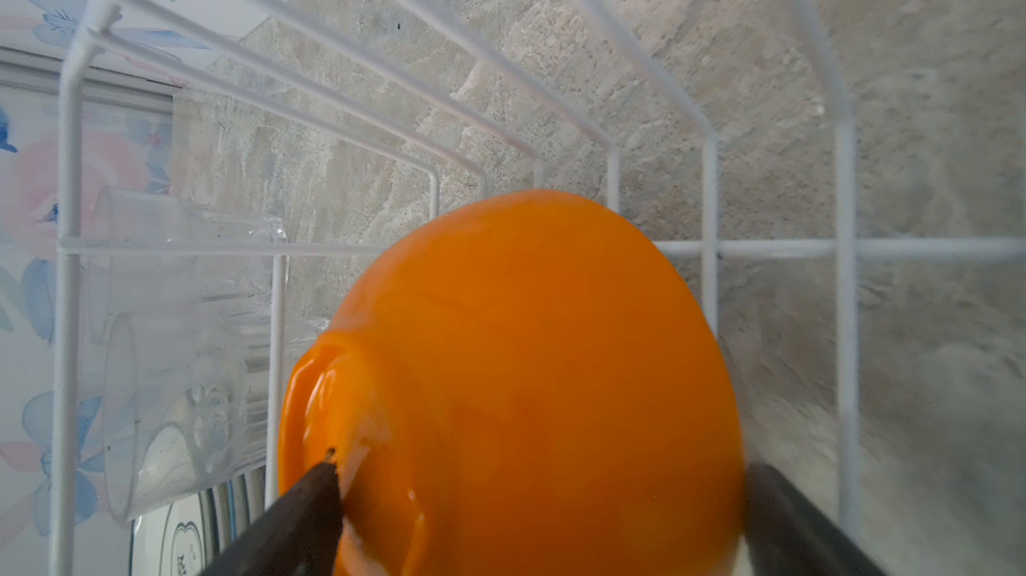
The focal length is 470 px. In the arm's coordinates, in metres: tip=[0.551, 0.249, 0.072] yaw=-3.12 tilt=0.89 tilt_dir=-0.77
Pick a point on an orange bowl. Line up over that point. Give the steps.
Orange bowl: pixel (523, 382)
Spot straight below the gripper: (537, 491)
Offset right in the image ≈ 0.014 m (measured parallel to the ground, though from here the point appears left of the landing spot)
Offset up in the image ≈ 0.024 m
Image right, in the arm's axes = (cos(yaw), sin(yaw)) = (cos(-3.12), sin(-3.12)) = (-1.000, -0.022)
Image up, in the arm's axes = (-sin(yaw), cos(yaw)) = (0.022, -1.000)
Move = offset right × image right + offset up × image up = 0.014 × (-1.000, -0.022) + 0.024 × (0.022, -1.000) = (-0.013, -0.024) m
Goal = tip + move = (0.551, 0.249) + (-0.013, -0.024) = (0.538, 0.225) m
Distance to move = √((-0.013)² + (-0.024)²) = 0.027 m
Lined up already (within 0.02 m)? 0.027 ≥ 0.02, so no
